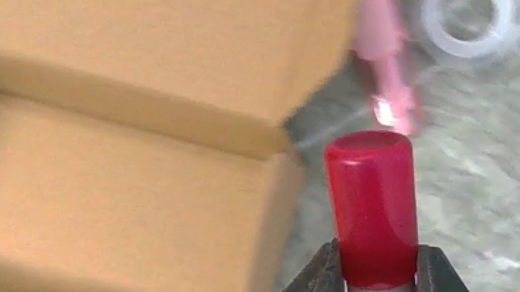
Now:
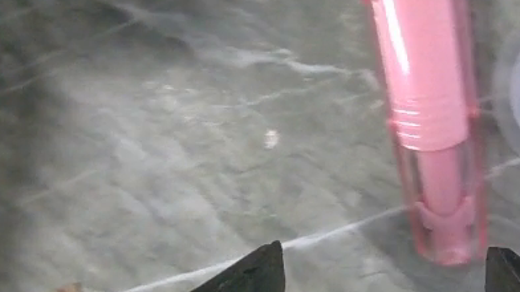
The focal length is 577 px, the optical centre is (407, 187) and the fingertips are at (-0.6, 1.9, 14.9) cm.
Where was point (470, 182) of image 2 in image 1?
[407, 85]
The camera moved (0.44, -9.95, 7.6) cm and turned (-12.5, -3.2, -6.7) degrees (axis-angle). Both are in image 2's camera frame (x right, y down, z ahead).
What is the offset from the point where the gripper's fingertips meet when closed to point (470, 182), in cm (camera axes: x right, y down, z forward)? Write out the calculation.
Match in image 1: (407, 85)
Lens distortion: small
Without the rotation = (407, 85) rotated by (12.5, 3.2, 6.7) degrees = (461, -50)
Parallax in y = -50 - 182 = -232 px
Pixels from centre = -50 - 187 = -237 px
Depth = (focal length * move down - pixels from centre * move ahead) / parallax = (577 * (-9.95) - (-237) * 7.6) / (-232) = (-5741.15 - (-1801.2)) / (-232) = -3939.95 / (-232) = 17.0 cm
Right of the camera = (x - centre x) * depth / focal length = (470 - 407) * 17.0 / 577 = 1.9 cm
Down from the camera = (y - centre y) * depth / focal length = (182 - 187) * 17.0 / 577 = -0.1 cm
From the fingertips = (right, down, depth) - fingertips = (1.9, -0.1, 17.0) - (-0.6, 1.9, 14.9) = (2.5, -2.0, 2.1) cm
Would closing now pinch that exact spot? no
